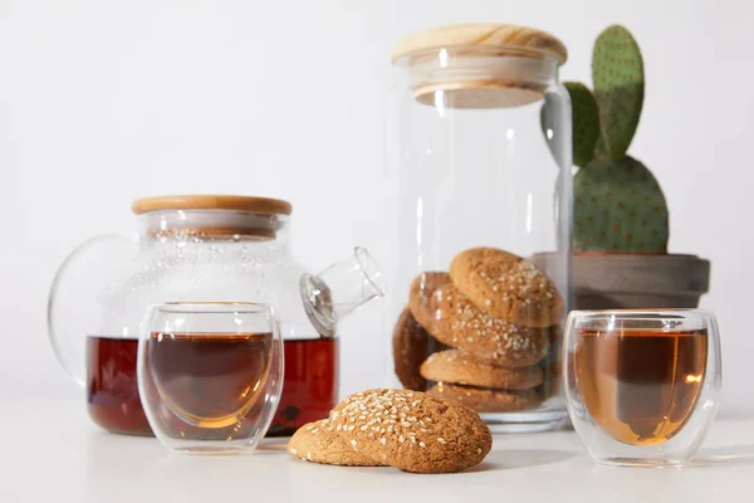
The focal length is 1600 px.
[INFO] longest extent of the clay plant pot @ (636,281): 10 cm
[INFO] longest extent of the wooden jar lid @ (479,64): 10 cm
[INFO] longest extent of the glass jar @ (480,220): 23 cm
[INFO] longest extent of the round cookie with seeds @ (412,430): 8 cm
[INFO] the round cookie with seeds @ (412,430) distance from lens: 74 cm
